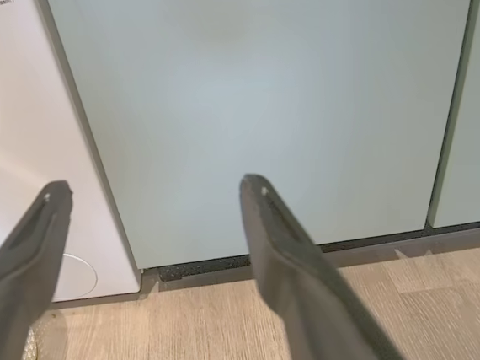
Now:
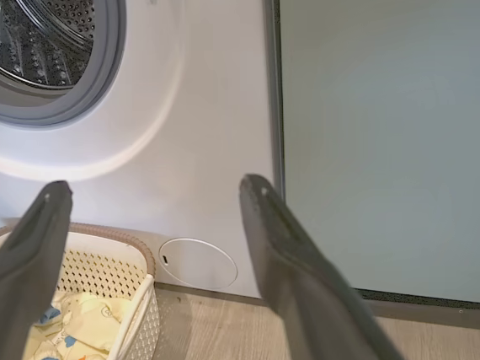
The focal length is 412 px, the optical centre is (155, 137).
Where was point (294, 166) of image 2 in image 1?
[112, 169]
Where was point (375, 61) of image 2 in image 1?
[144, 76]
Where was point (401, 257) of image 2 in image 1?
[216, 227]
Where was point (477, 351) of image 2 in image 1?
hidden
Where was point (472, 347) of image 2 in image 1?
hidden
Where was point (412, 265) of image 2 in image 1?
[225, 231]
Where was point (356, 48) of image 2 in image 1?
[128, 67]
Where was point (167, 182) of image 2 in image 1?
[12, 205]
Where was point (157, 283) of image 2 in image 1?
hidden
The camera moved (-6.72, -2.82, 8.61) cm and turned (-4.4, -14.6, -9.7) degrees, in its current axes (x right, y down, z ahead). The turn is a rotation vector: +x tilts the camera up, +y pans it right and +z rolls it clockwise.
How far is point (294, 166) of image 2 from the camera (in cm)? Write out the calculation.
In image 1: (112, 169)
Lens distortion: small
With the camera's turn undone = (112, 169) rotated by (4.4, 14.6, 9.7) degrees = (215, 139)
Parallax in x = 215 − 294 = -79 px
Pixels from centre = 215 − 155 = 60 px
Depth = (focal length × move right − pixels from centre × move ahead) ÷ parallax = (412 × (-6.72) − 60 × 8.61) ÷ (-79) = (-2768.64 − 516.6) ÷ (-79) = -3285.24 ÷ (-79) = 41.6 cm
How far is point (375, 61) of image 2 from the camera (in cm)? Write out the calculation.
In image 1: (144, 76)
Lens distortion: small
With the camera's turn undone = (144, 76) rotated by (4.4, 14.6, 9.7) degrees = (265, 49)
Parallax in x = 265 − 375 = -110 px
Pixels from centre = 265 − 155 = 110 px
Depth = (focal length × move right − pixels from centre × move ahead) ÷ parallax = (412 × (-6.72) − 110 × 8.61) ÷ (-110) = (-2768.64 − 947.1) ÷ (-110) = -3715.74 ÷ (-110) = 33.8 cm
